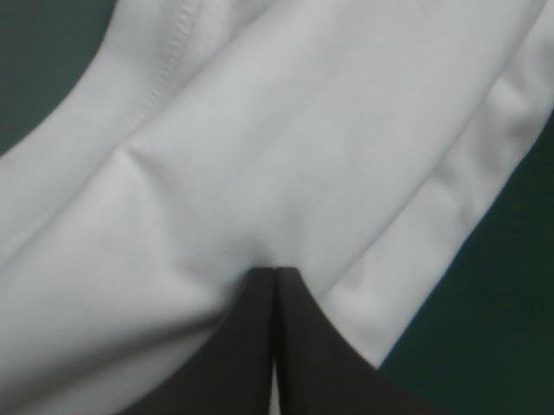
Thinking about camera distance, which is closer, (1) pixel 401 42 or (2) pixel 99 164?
(2) pixel 99 164

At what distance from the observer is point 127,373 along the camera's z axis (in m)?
0.107

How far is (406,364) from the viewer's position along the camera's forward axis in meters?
0.155

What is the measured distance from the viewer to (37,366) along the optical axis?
9.7 centimetres

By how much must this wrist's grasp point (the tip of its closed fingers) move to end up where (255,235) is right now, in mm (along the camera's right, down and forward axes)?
(-7, -18, 0)

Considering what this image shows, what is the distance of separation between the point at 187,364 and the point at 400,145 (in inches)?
4.06

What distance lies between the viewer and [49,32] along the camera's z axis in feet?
0.348

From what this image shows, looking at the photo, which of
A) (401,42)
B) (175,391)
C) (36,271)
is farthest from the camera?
(401,42)

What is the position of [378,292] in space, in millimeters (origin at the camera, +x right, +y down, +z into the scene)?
(37, 38, 153)

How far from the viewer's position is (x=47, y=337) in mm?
97

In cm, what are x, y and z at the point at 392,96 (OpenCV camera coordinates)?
(4.0, -3.1, 14.6)

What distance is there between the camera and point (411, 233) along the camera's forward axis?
16.2 cm

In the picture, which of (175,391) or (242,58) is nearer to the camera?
(175,391)

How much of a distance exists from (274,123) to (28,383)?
89mm

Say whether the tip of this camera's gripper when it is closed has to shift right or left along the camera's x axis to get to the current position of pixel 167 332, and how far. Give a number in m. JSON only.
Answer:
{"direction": "left", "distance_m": 0.029}

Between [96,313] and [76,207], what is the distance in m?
0.025

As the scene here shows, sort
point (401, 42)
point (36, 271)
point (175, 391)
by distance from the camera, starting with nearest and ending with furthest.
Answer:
1. point (175, 391)
2. point (36, 271)
3. point (401, 42)

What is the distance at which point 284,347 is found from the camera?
8.6 centimetres

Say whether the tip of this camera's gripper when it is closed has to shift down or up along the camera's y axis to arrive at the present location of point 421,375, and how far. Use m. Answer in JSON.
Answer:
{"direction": "down", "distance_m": 0.037}

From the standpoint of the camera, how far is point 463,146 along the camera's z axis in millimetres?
177

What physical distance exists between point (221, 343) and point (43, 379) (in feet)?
0.161

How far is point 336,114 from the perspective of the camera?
136 mm

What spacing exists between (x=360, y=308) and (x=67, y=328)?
9.3 cm

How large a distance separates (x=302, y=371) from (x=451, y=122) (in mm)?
119

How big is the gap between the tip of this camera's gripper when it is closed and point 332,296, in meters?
0.031

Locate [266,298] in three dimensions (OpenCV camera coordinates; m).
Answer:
(-0.002, 0.025, 0.097)
